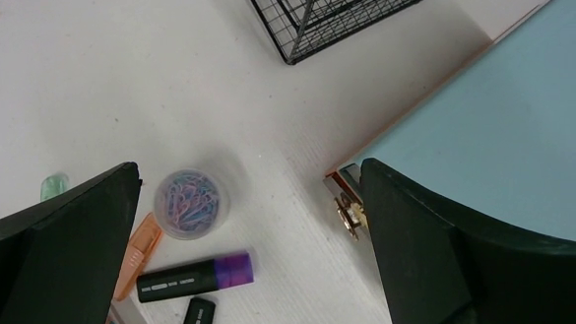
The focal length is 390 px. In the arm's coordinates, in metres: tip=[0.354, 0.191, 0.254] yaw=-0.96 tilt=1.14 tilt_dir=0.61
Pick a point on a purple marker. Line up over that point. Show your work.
Purple marker: pixel (197, 277)
Spot straight below the gripper: (258, 202)
Error right in the image ≈ -0.054 m
Error up in the image ≈ -0.066 m
Image right, in the arm's axes = (cos(yaw), sin(yaw)) = (cos(-0.96), sin(-0.96)) = (0.574, -0.819)
Image up, in the arm's axes = (-sin(yaw), cos(yaw)) = (0.819, 0.574)
Move = error right * image right + error up * image up = -0.054 * (0.574, -0.819) + (-0.066) * (0.819, 0.574) = (-0.085, 0.006) m
Goal = tip + move = (0.354, 0.191) + (-0.085, 0.006) = (0.269, 0.197) m
Distance to move = sqrt((-0.085)^2 + 0.006^2) = 0.085 m
Lined up before moving (within 0.02 m)? 0.085 >= 0.02, so no
